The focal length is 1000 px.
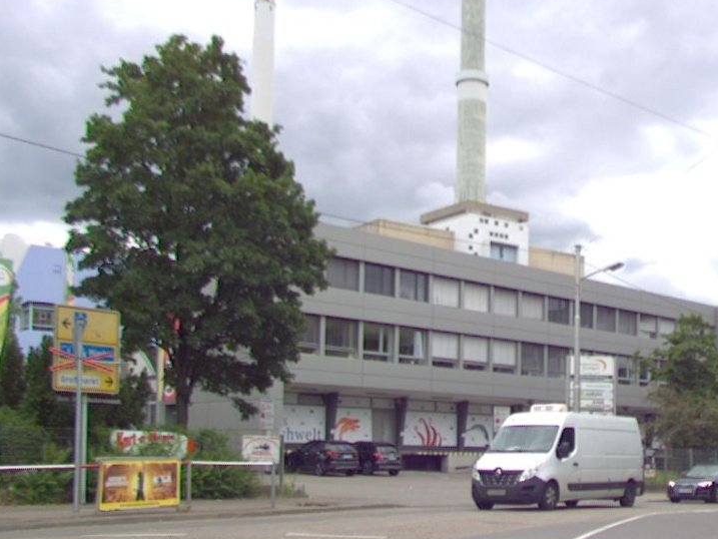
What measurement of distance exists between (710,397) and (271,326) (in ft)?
97.4

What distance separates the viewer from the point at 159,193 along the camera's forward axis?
25.7 meters

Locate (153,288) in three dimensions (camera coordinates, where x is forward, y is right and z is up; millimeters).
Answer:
(25731, -4943, -508)

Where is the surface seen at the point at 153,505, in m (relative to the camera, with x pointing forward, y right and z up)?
(19.19, -3.80, -4.33)

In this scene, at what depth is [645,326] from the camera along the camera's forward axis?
69.8 meters

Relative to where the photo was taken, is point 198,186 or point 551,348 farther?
point 551,348

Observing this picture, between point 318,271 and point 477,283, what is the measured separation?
31120mm

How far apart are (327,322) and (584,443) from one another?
2961 centimetres

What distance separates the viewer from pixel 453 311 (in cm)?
5814

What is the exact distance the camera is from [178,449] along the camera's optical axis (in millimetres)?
23913

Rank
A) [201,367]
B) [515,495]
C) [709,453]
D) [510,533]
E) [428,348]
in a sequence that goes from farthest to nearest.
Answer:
[428,348] → [709,453] → [201,367] → [515,495] → [510,533]

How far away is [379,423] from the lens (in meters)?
57.3

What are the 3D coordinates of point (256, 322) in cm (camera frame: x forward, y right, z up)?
(2528, -244, -130)

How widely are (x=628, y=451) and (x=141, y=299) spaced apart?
13904mm

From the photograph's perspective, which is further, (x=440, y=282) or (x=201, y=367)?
(x=440, y=282)

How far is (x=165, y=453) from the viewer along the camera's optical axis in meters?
24.1

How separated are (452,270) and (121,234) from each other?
31.8m

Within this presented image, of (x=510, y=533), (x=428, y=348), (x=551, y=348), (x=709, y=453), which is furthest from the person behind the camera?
(x=551, y=348)

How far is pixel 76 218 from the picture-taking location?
84.0 ft

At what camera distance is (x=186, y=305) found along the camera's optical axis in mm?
25131

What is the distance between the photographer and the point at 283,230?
1009 inches

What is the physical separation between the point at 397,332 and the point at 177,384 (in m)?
26.4
